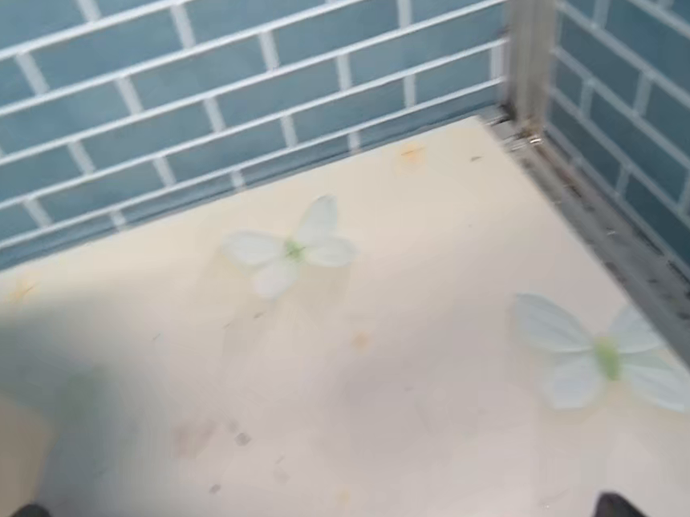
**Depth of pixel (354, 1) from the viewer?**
Around 44.1 centimeters.

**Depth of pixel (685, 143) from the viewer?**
Around 39.2 centimeters.

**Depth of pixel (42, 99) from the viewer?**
Around 42.9 centimeters.

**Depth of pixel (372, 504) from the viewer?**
Around 32.9 centimeters.

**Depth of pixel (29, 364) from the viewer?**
Around 42.8 centimeters.

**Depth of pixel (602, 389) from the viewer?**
Around 35.4 centimeters.

